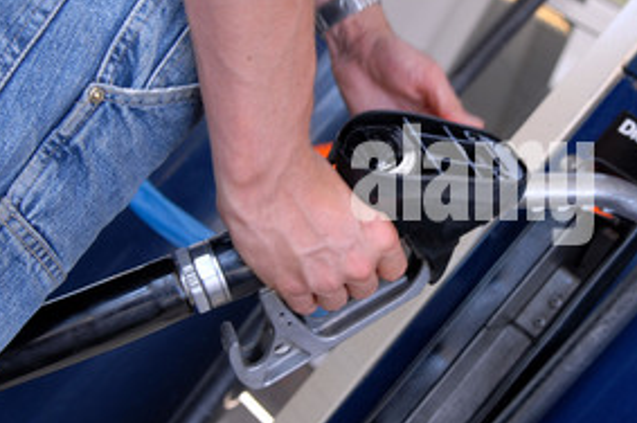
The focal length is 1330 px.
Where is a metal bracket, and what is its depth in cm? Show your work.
Pixel: (311, 329)
Edges: (232, 365), (428, 277)
Size in the image = √((428 - 232)² + (365 - 277)²) = 215 px
True size ≈ 14.2 cm
Distance from the camera = focal length · true size / size in the image = 1330 · 14.2 / 215 = 87.8 cm
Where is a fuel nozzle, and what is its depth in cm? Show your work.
Pixel: (428, 178)
Edges: (334, 145), (514, 205)
Size in the image = √((514 - 334)² + (205 - 145)²) = 190 px
True size ≈ 12.0 cm
Distance from the camera = focal length · true size / size in the image = 1330 · 12.0 / 190 = 84.0 cm
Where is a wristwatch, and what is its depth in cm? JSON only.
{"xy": [345, 5], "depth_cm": 103.2}
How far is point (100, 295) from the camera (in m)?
0.865
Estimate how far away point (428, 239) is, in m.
0.861
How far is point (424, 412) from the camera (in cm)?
109.1
